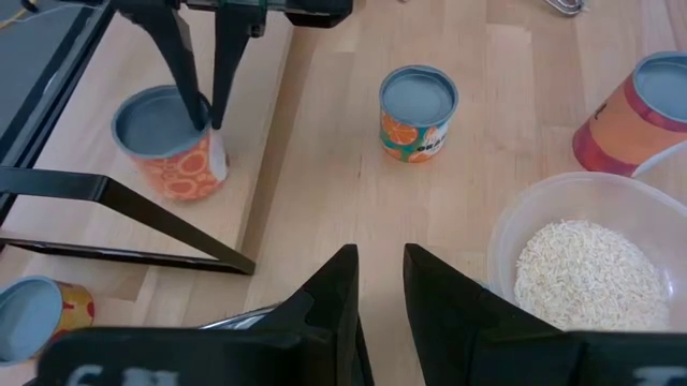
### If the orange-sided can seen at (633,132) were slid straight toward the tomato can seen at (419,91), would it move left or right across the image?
Left

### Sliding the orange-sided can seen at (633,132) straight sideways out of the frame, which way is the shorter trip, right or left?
Right

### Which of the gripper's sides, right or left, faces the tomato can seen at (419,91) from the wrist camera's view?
Right

